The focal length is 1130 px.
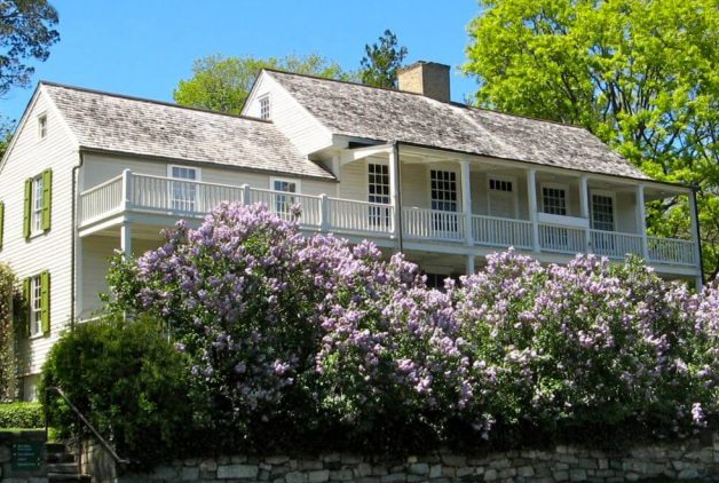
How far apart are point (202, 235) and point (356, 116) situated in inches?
484

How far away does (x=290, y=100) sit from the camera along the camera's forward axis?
2948cm

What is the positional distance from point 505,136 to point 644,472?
12.8 metres

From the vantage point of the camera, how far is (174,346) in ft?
54.8

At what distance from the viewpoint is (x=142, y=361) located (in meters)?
16.2

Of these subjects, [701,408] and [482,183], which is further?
[482,183]

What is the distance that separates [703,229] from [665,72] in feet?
20.3

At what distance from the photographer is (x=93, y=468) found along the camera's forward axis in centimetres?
1642

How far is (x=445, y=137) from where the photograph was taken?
29.7 meters

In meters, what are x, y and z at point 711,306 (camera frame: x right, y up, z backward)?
(7.29, -1.34, -23.43)

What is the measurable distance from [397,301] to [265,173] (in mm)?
8873

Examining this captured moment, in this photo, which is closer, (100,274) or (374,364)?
(374,364)

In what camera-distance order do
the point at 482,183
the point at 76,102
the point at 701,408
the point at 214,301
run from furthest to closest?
the point at 482,183 → the point at 76,102 → the point at 701,408 → the point at 214,301

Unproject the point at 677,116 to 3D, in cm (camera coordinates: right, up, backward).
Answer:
(1004, 396, -3575)

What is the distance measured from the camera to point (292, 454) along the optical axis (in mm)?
17245

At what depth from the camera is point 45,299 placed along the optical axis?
83.1ft

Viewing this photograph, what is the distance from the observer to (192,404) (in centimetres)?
1639

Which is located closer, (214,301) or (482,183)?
(214,301)

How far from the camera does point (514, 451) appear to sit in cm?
1959

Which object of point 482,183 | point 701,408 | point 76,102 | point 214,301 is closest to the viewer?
point 214,301

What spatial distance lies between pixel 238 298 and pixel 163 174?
867cm

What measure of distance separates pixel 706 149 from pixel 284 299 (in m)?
22.0

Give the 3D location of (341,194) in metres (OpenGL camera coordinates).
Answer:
(-0.44, 1.18, -28.11)
